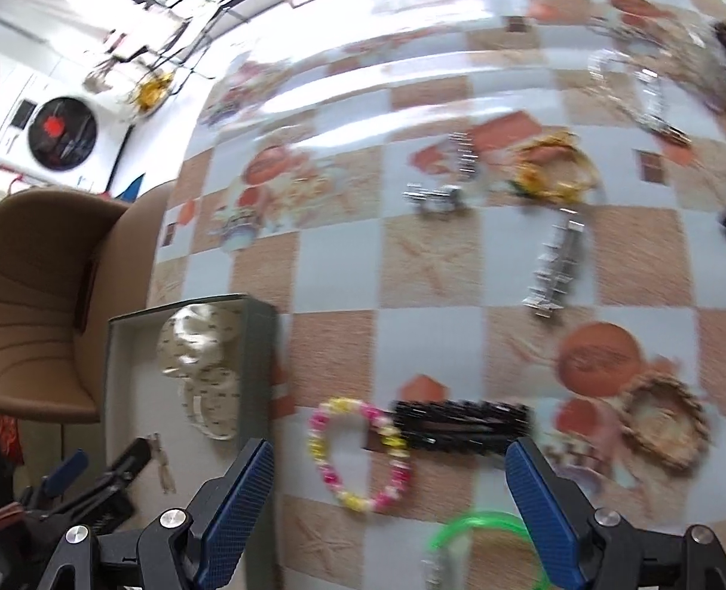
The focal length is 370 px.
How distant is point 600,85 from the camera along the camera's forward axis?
0.20 meters

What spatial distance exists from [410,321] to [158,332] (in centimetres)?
24.8

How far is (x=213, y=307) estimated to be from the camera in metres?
0.25

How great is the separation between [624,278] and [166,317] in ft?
1.14

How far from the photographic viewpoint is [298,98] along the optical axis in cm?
32.0

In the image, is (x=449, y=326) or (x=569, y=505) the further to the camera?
(x=449, y=326)

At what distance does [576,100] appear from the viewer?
0.680ft

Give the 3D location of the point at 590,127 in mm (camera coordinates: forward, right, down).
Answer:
(199, 151, -123)

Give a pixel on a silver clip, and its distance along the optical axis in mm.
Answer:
(557, 269), 185 mm

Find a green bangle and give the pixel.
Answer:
[489, 562]

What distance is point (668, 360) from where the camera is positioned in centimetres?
14.9

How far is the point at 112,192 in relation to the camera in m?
1.78

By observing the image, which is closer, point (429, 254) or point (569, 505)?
point (569, 505)

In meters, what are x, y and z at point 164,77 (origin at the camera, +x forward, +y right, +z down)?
(1.761, -1.241, -1.404)

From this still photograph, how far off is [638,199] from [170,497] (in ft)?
1.43

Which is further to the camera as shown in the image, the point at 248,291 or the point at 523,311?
the point at 248,291

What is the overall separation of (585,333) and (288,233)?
217 millimetres

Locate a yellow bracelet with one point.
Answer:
(553,170)

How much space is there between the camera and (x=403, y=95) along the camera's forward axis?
0.27 meters

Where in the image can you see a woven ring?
[665,425]

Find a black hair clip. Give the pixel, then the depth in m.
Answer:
(464, 428), 0.185 m

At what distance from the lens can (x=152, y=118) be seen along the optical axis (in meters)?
1.80
